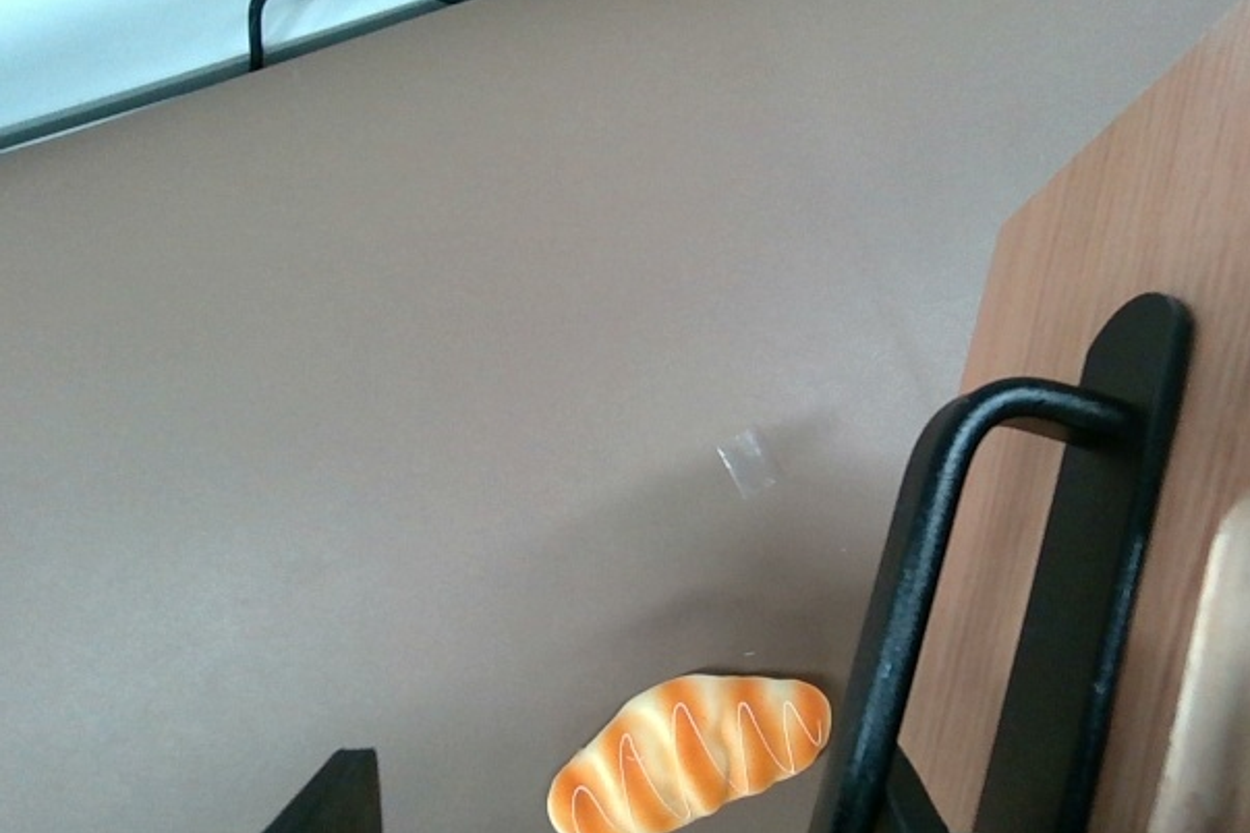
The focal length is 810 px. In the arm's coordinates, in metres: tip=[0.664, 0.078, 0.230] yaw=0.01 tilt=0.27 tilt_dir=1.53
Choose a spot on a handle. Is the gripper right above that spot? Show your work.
Handle: at (923, 618)
Spot straight below the gripper: (635, 617)
Error right in the image: about 0.052 m
Error up in the image: about 0.023 m
Image right, in the arm's axes = (cos(yaw), sin(yaw)) = (cos(0.01), sin(0.01)) = (1.000, 0.010)
Image up, in the arm's axes = (-sin(yaw), cos(yaw)) = (-0.010, 1.000)
Move = error right * image right + error up * image up = 0.052 * (1.000, 0.010) + 0.023 * (-0.010, 1.000) = (0.052, 0.024) m
Goal = tip + move = (0.664, 0.078) + (0.052, 0.024) = (0.716, 0.102) m
Length of the move = sqrt(0.052^2 + 0.024^2) = 0.057 m
Lined up (within 0.02 m)? 0.057 >= 0.02, so no
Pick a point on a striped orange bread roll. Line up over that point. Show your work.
Striped orange bread roll: at (687, 759)
Spot straight below the gripper: (635, 617)
Error right in the image: about 0.023 m
Error up in the image: about -0.061 m
Image right, in the arm's axes = (cos(yaw), sin(yaw)) = (cos(0.01), sin(0.01)) = (1.000, 0.010)
Image up, in the arm's axes = (-sin(yaw), cos(yaw)) = (-0.010, 1.000)
Move = error right * image right + error up * image up = 0.023 * (1.000, 0.010) + (-0.061) * (-0.010, 1.000) = (0.024, -0.061) m
Goal = tip + move = (0.664, 0.078) + (0.024, -0.061) = (0.688, 0.017) m
Length of the move = sqrt(0.024^2 + (-0.061)^2) = 0.066 m
Lined up to begin with (within 0.02 m)? 0.066 >= 0.02, so no
